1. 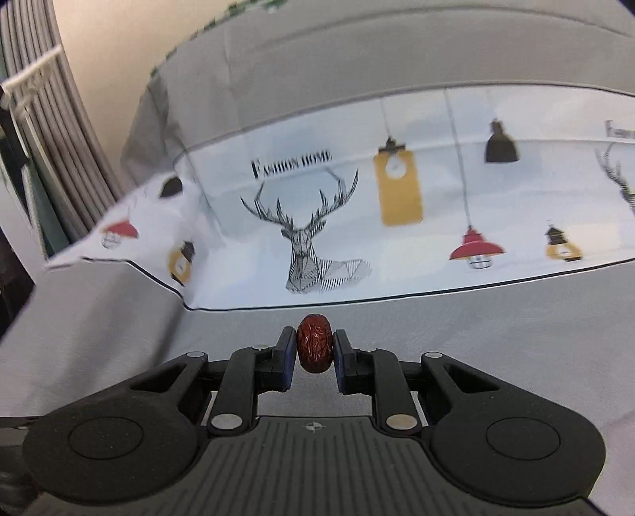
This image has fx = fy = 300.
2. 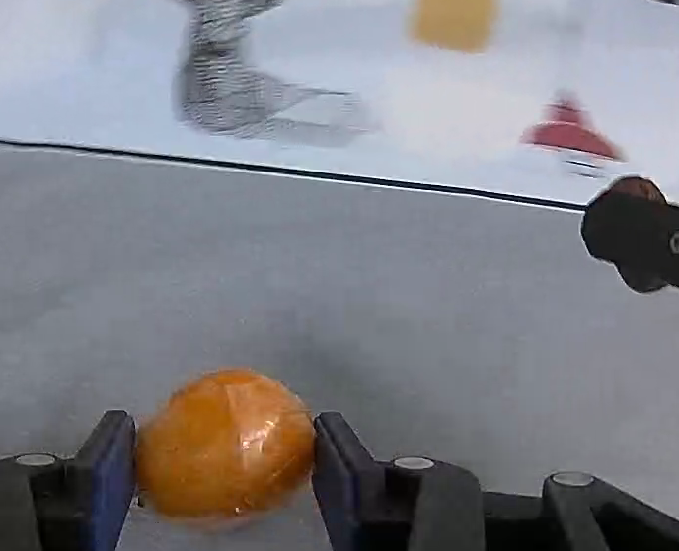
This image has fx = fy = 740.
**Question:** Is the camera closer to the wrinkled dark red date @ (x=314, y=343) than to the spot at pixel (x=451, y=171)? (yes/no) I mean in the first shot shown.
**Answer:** yes

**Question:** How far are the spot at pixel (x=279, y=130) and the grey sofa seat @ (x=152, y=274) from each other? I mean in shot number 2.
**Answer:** around 14.1 cm

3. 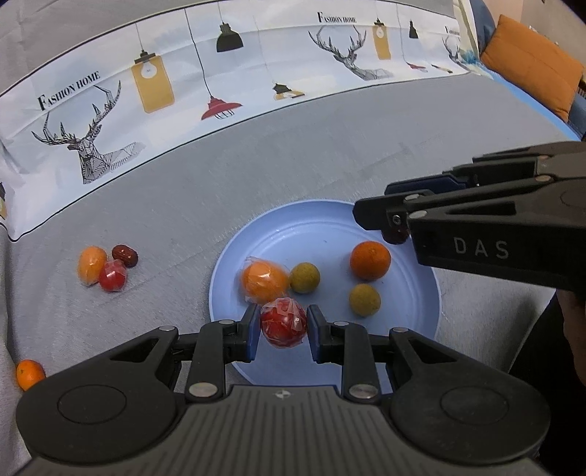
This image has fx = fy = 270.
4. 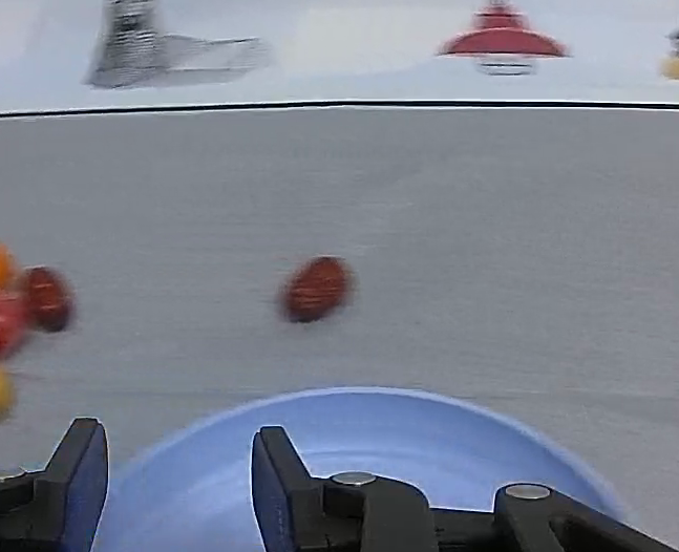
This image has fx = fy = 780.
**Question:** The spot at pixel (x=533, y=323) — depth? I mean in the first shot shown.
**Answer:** around 25.9 cm

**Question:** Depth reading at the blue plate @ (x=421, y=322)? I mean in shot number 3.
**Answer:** around 21.4 cm

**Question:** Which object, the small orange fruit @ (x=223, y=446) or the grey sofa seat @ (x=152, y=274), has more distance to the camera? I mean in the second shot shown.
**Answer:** the grey sofa seat

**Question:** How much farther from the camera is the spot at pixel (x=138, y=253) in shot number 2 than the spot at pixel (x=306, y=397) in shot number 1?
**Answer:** 5.9 cm

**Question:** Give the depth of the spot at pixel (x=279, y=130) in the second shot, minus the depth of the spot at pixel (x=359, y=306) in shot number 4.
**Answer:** 9.0 cm

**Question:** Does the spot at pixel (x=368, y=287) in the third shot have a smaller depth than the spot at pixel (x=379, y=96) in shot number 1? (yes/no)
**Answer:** yes

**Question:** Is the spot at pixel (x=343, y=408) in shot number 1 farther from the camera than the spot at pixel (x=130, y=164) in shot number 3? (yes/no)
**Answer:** no

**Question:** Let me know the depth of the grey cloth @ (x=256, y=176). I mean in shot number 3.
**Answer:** around 34.5 cm

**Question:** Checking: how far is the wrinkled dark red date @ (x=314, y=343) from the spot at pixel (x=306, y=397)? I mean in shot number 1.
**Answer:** around 18.4 cm

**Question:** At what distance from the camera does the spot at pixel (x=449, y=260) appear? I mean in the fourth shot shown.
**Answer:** around 36.3 cm

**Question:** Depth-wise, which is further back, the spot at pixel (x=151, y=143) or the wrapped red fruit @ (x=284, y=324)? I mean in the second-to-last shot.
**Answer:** the spot at pixel (x=151, y=143)

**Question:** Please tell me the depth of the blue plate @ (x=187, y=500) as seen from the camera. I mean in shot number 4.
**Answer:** around 26.7 cm

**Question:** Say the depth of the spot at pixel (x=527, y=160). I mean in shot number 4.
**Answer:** around 41.4 cm

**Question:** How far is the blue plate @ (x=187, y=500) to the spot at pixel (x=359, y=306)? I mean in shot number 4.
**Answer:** around 12.0 cm

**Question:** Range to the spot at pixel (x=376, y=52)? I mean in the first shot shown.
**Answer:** around 34.3 cm

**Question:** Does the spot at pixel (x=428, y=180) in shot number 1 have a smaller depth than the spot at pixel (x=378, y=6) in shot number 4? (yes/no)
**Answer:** yes

